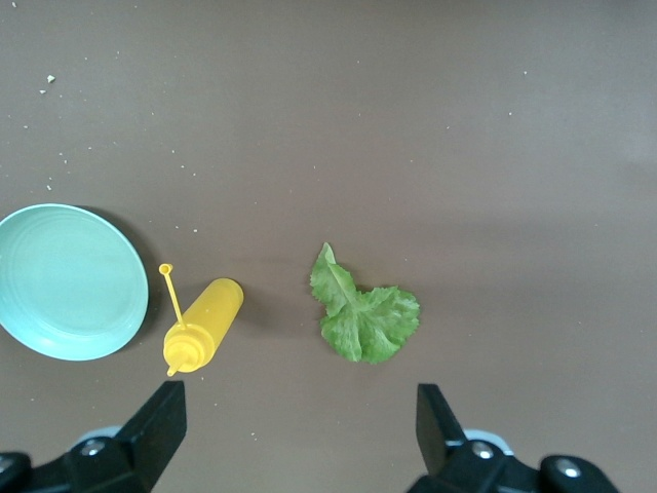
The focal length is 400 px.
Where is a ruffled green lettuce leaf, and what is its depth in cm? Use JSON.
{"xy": [361, 313], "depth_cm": 50.1}
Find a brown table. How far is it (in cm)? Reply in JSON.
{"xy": [411, 123], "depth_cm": 45.6}
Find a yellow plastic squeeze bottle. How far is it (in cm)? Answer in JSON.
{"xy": [203, 326], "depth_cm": 37.4}
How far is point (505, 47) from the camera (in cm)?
43.7
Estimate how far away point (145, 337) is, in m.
0.519
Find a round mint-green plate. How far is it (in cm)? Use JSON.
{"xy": [64, 282], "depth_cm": 49.5}
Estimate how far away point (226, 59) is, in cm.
43.9
